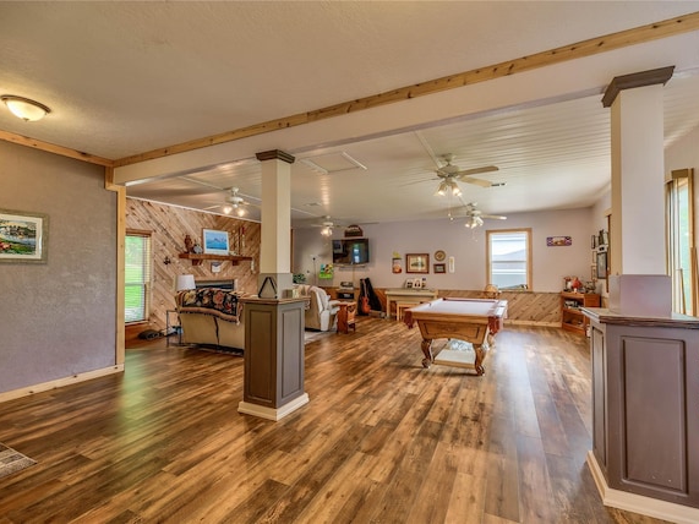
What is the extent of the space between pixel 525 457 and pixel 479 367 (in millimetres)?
1771

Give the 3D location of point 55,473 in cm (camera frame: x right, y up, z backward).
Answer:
(-193, -139, -216)

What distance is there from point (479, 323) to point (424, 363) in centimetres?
101

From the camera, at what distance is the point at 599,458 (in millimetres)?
1974

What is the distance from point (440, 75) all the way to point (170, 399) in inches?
152

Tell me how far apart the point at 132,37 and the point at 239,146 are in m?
1.34

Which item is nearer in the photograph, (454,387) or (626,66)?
(626,66)

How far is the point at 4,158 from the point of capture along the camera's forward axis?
3.44 metres

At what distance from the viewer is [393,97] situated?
2.47m

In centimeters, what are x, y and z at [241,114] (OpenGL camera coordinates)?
(-96, 132, -288)

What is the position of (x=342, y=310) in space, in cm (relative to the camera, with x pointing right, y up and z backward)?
(-15, -101, -667)

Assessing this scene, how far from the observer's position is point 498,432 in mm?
2563

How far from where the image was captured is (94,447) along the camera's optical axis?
2462 mm

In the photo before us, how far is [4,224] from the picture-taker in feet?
11.3

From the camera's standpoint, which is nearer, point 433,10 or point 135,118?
point 433,10

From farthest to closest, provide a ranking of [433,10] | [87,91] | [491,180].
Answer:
[491,180] > [87,91] > [433,10]

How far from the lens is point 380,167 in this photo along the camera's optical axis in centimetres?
427

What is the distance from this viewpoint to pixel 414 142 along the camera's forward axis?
3.39m

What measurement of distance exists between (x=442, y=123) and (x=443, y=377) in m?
2.95

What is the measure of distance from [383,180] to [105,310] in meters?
4.23

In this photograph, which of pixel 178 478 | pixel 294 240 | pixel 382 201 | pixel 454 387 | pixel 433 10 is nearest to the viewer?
pixel 433 10

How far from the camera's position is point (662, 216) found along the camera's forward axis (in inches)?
67.5

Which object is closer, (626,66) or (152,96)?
(626,66)
